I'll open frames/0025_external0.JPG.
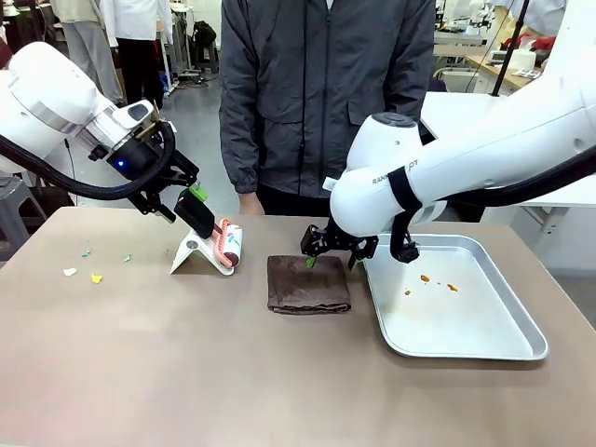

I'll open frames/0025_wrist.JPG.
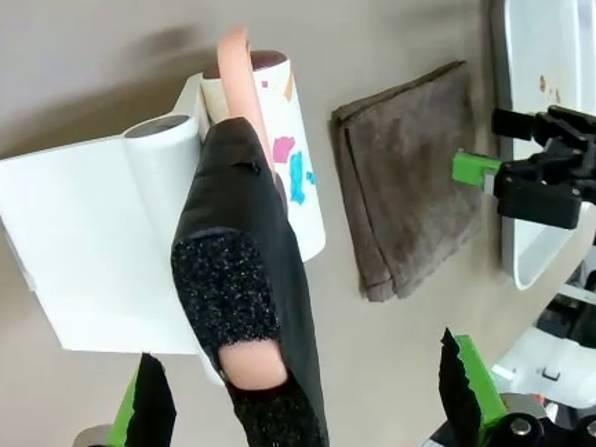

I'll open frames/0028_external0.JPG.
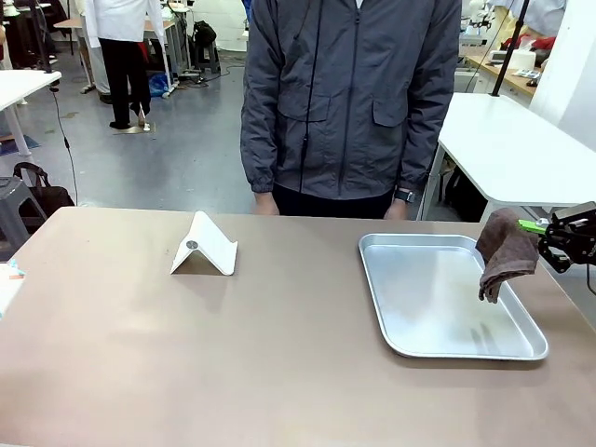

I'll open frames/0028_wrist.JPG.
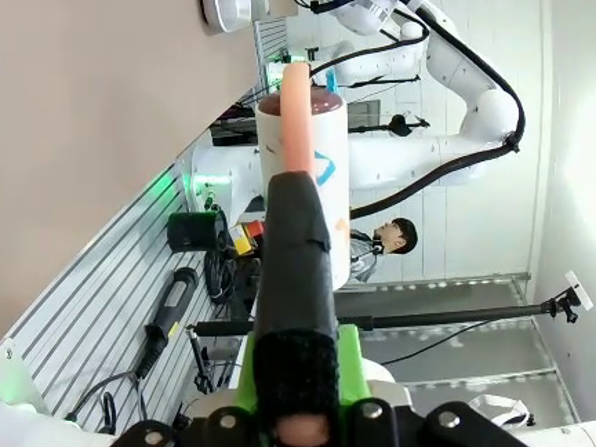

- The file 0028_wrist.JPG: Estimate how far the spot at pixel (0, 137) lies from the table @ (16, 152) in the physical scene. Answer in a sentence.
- The straight-line distance between the table @ (16, 152) and the spot at pixel (0, 137) is 19 millimetres.
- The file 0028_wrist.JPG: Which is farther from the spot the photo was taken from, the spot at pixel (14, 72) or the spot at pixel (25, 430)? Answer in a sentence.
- Ranking the spot at pixel (14, 72) and the spot at pixel (25, 430) by depth, the farther comes out as the spot at pixel (25, 430).
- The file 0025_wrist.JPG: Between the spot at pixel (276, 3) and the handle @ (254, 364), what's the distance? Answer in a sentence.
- The distance of the spot at pixel (276, 3) from the handle @ (254, 364) is about 230 millimetres.
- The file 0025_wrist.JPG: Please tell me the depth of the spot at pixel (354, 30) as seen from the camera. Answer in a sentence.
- The camera is separated from the spot at pixel (354, 30) by 322 millimetres.
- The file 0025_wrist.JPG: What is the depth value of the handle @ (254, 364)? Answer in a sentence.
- The camera depth at the handle @ (254, 364) is 117 millimetres.
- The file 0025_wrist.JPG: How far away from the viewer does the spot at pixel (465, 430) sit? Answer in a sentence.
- The image puts the spot at pixel (465, 430) at a depth of 108 millimetres.
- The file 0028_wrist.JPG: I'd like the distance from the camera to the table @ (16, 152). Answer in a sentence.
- Measured from the camera, the table @ (16, 152) is 307 millimetres away.
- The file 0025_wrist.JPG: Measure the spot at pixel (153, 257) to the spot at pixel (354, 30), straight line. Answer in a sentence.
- The spot at pixel (153, 257) and the spot at pixel (354, 30) are 218 millimetres apart.
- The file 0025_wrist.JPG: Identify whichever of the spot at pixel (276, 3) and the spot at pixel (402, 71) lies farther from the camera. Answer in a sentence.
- Depth comparison of the spot at pixel (276, 3) and the spot at pixel (402, 71): the farther is the spot at pixel (402, 71).
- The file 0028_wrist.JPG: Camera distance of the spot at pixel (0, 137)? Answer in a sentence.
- Measured from the camera, the spot at pixel (0, 137) is 290 millimetres away.
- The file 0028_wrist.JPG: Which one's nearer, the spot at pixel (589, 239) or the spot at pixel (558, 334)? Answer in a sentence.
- Between the spot at pixel (589, 239) and the spot at pixel (558, 334), the one that comes first in depth is the spot at pixel (589, 239).
